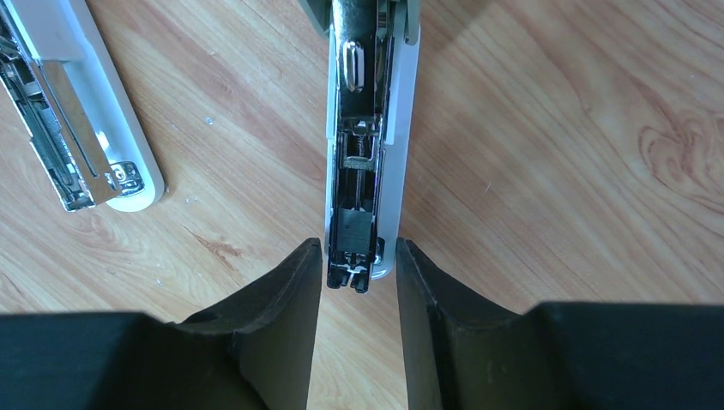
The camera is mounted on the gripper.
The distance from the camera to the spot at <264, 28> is 5 inches.
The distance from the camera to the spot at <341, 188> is 5 inches.
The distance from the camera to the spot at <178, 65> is 6 inches.
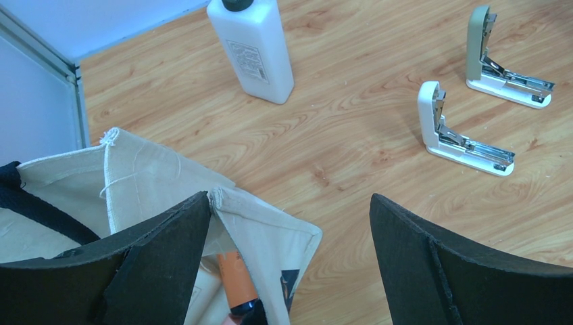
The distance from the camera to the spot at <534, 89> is 15 inches.
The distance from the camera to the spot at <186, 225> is 4 inches.
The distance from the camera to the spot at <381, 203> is 5 inches.
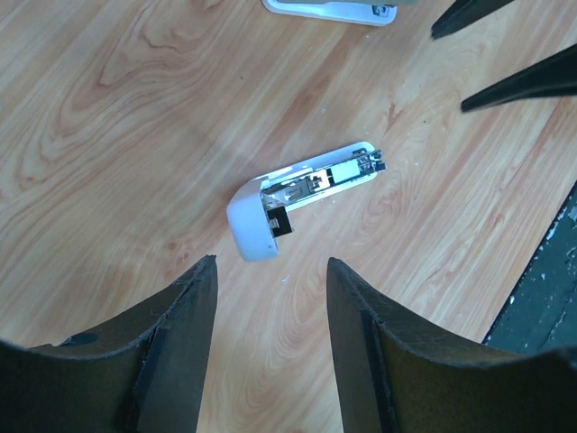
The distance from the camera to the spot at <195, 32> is 10 inches.
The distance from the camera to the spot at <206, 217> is 10 inches.
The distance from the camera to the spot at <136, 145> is 10 inches.
